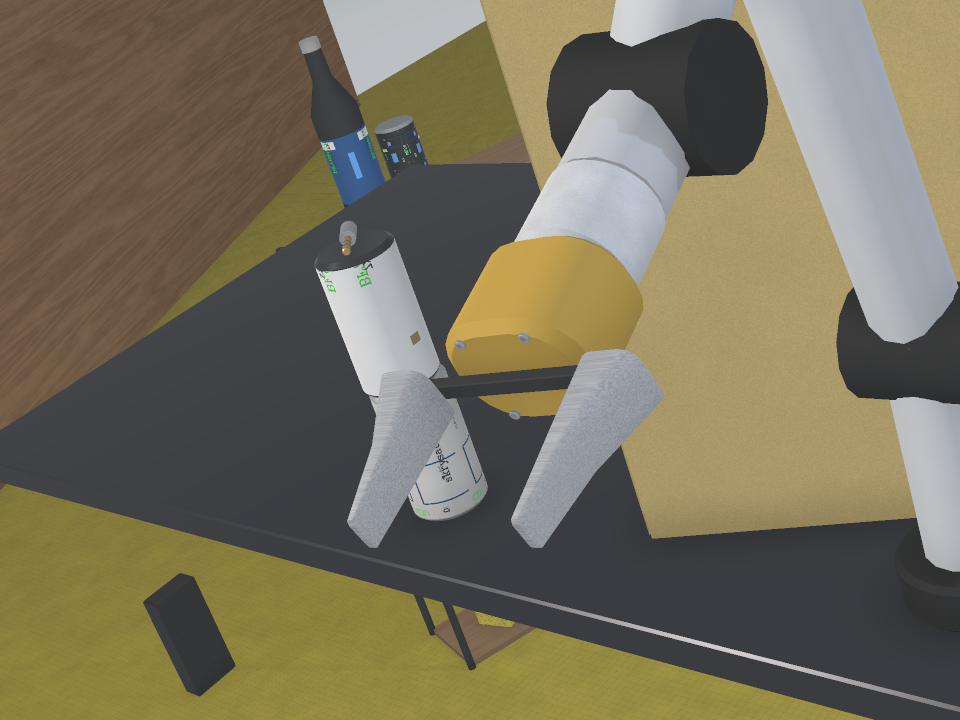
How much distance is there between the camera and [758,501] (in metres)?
1.10

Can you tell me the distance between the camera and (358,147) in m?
2.37

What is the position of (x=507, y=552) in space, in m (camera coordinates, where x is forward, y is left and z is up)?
(1.194, -0.022, -0.151)

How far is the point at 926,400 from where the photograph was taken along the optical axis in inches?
35.14

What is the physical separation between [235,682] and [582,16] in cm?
211.1

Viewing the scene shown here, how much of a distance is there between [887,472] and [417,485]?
1.276ft

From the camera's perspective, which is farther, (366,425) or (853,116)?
(366,425)

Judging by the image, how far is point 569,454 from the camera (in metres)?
0.57

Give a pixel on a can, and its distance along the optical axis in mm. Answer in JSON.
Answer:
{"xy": [376, 309], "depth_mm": 1180}

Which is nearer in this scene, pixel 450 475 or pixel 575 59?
pixel 575 59

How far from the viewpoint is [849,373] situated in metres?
0.90

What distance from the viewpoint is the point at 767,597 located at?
1040mm

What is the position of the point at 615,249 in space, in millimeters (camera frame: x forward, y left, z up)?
(645, -57, 47)

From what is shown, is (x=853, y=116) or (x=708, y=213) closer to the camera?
(x=853, y=116)

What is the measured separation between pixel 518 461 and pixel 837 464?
33.5 centimetres

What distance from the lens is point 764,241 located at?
998 millimetres

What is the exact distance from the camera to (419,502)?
126.5cm

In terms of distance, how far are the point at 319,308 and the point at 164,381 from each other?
199 millimetres
